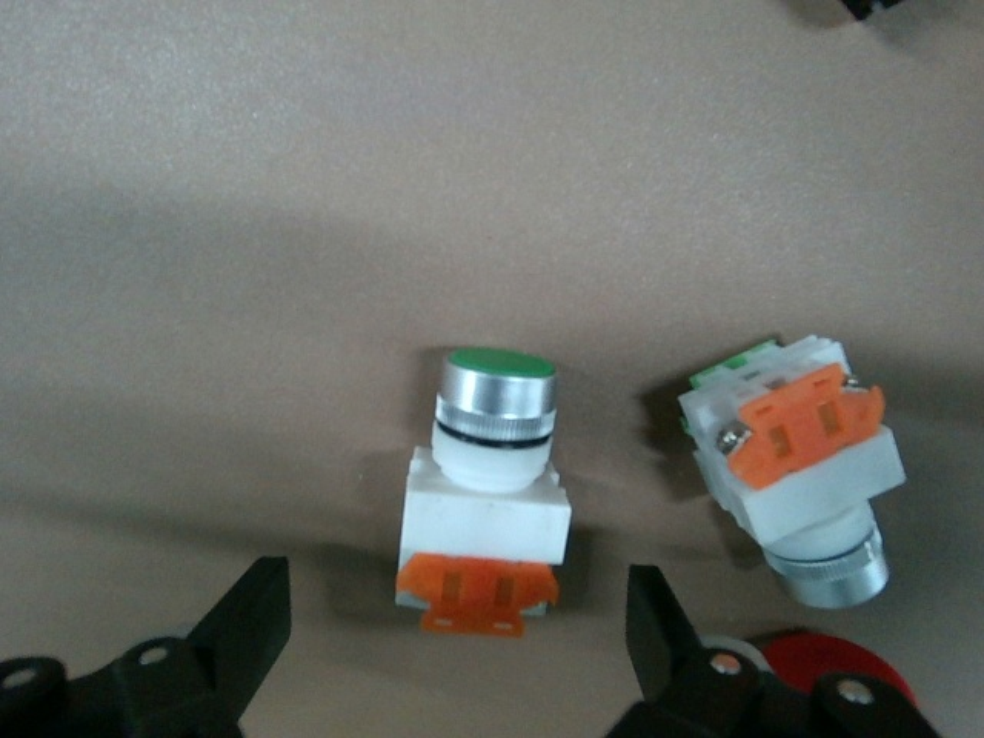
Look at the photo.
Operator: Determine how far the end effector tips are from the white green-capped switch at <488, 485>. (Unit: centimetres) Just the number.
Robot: 5
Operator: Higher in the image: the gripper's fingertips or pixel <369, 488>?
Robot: pixel <369, 488>
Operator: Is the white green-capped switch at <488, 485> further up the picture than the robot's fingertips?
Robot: yes
